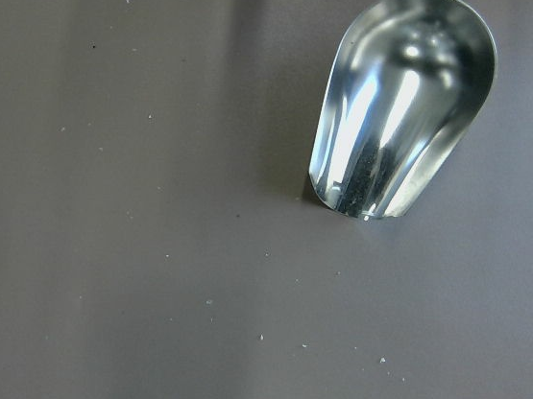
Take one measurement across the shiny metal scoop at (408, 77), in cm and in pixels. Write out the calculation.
Real size ≈ 14.9 cm
Endpoints: (326, 204), (458, 0)
Apparent size = √((458 − 326)² + (204 − 0)²) = 243 px
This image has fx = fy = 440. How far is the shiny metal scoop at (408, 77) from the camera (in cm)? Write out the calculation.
Distance = focal length × real size / apparent size = 440 × 14.9 / 243 = 27.0 cm
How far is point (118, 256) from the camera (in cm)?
31.3
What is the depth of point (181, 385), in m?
0.30
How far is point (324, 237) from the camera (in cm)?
30.6
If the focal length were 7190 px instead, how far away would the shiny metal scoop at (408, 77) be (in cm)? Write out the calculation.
Distance = focal length × real size / apparent size = 7190 × 14.9 / 243 = 440.9 cm
